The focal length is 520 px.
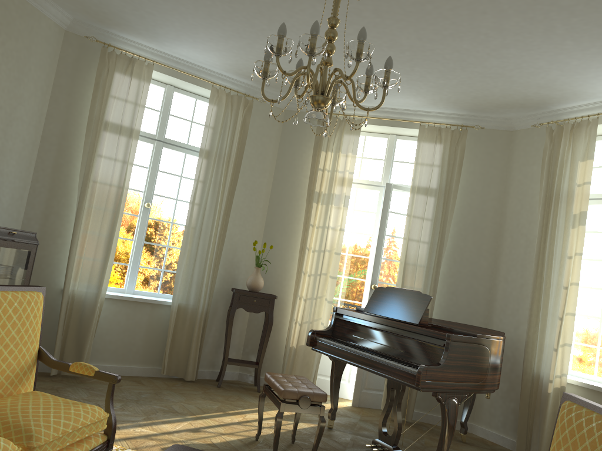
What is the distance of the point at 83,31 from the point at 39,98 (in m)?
0.87

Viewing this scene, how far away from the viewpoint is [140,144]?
6127mm

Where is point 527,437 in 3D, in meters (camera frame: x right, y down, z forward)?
(2.21, 2.08, 5.10)

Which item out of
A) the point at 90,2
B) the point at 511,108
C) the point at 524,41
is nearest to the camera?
the point at 524,41

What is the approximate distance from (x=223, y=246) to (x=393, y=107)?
8.71 ft

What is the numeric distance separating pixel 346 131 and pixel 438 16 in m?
2.36

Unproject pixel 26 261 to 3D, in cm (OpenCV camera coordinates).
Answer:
(-241, 31, 459)

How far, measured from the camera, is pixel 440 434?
3.88 meters

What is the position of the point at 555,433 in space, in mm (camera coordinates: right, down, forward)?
(1060, 864, 2169)

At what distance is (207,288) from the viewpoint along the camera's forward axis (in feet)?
19.8

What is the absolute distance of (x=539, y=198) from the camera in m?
5.47

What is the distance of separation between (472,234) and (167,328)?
370 cm

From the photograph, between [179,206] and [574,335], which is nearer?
[574,335]

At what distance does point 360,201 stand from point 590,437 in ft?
16.2

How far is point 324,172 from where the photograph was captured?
252 inches

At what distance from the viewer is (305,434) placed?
4.69m

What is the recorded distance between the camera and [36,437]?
2.21 meters

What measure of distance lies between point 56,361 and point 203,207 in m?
3.31

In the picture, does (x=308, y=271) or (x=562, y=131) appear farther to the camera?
(x=308, y=271)

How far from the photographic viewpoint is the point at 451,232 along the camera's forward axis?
6133mm

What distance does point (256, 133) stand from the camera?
6573 mm

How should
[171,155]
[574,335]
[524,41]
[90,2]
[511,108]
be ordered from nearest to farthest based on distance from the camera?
[524,41]
[90,2]
[574,335]
[511,108]
[171,155]
